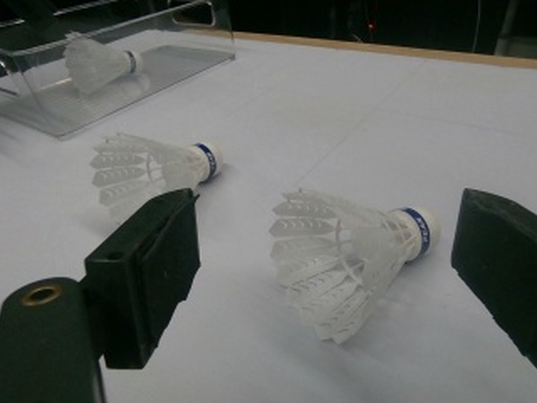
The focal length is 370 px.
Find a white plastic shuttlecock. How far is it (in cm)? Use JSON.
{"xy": [145, 168], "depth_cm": 22.6}
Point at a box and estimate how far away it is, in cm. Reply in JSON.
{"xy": [177, 32], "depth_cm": 39.2}
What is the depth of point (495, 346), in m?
0.148
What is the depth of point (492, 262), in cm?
8.2
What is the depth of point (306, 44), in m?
0.507
